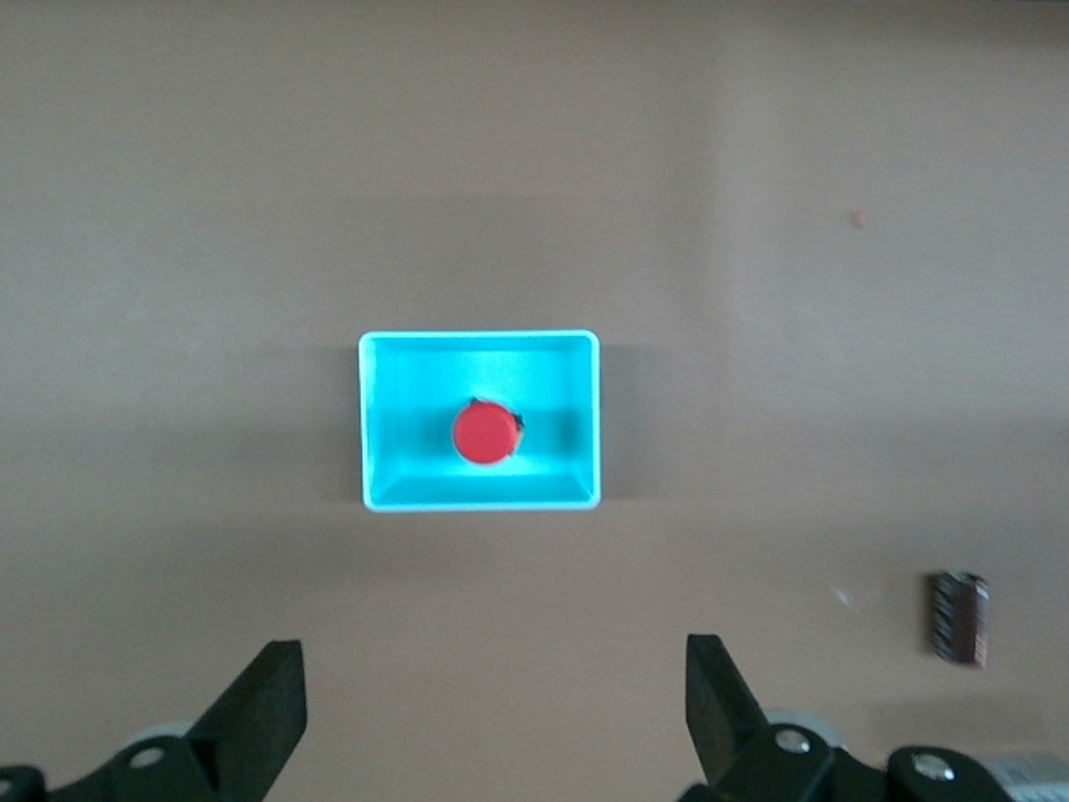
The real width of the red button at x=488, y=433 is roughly 4.0 cm.
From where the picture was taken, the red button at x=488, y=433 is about 38.5 cm away.
